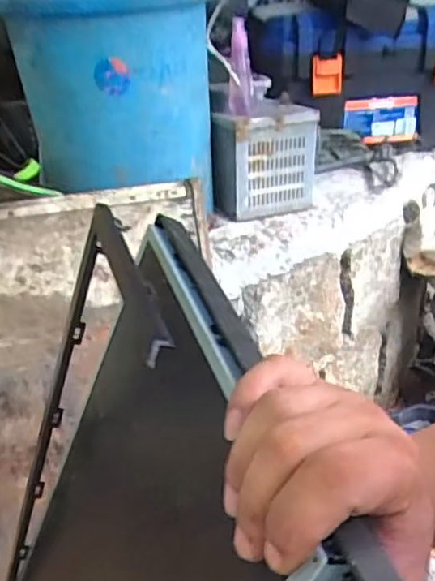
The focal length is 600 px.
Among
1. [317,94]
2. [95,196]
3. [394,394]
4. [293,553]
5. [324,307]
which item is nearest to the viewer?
[293,553]

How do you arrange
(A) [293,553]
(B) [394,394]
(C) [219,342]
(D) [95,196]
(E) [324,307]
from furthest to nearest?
(B) [394,394]
(E) [324,307]
(D) [95,196]
(C) [219,342]
(A) [293,553]

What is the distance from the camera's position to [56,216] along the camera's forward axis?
0.807 m

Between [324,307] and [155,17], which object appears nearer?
[155,17]

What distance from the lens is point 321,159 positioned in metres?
1.194

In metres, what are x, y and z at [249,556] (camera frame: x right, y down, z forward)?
(0.012, 0.098, 0.214)

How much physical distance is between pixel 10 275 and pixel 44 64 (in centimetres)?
27.0

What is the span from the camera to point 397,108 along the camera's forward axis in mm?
1201

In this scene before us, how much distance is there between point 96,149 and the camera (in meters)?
0.859

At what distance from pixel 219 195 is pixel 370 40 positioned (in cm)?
41.5

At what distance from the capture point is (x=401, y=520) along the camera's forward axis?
21.2 cm

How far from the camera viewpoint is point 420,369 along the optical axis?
4.937 feet

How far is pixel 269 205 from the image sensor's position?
3.268 feet

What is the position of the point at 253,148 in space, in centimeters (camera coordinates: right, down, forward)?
(5.8, -21.8, 95.6)

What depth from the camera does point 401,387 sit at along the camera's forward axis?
1475 mm

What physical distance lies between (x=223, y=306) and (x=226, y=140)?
0.701m

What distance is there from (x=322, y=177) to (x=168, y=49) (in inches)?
17.33

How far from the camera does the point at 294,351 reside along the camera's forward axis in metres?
1.068

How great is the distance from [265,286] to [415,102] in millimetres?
522

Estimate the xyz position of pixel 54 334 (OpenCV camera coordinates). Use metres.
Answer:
(-0.216, 0.060, 0.815)

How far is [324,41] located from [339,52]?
32 millimetres

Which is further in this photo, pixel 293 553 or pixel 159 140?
pixel 159 140

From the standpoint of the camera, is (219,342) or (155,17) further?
(155,17)
